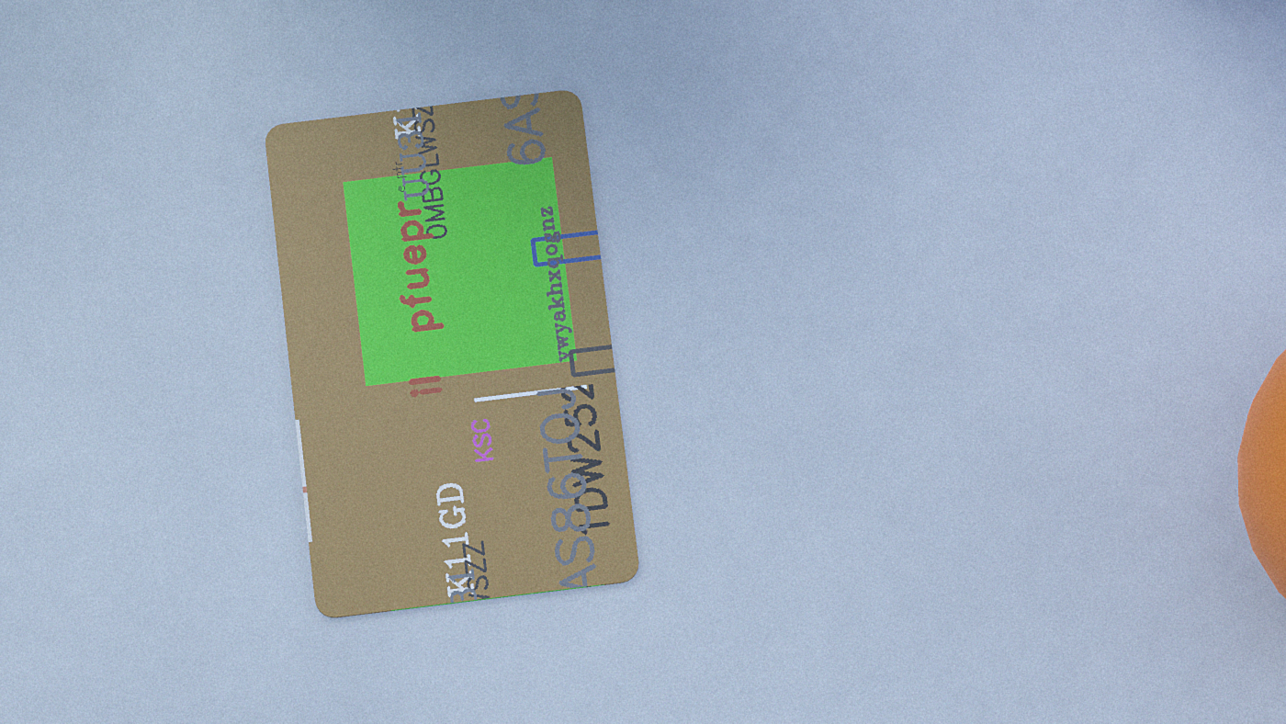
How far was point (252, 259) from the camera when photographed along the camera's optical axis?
89.6 cm

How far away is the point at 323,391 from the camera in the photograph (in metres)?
0.889

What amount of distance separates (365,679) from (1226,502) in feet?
0.478

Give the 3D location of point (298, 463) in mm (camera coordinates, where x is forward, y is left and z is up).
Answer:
(887, 57, -17)

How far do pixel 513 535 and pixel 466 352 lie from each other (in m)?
0.032

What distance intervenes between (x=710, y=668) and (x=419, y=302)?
7.9cm

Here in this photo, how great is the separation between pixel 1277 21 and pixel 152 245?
0.194 meters

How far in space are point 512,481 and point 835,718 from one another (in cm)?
6.7

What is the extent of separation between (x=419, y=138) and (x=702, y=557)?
8.7 cm

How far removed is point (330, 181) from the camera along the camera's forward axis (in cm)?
89.8

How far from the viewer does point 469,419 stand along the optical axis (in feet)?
2.911

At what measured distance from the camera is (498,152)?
2.950ft

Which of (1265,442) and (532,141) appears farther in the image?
(532,141)

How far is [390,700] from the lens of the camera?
2.874 ft

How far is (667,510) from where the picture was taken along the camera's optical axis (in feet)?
2.899

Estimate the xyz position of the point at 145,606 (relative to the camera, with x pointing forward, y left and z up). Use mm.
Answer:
(881, 82, -41)

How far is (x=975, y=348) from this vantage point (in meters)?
0.890

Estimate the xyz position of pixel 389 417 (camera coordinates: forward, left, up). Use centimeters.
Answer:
(88.8, 4.2, -0.9)

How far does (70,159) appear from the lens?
2.955 ft
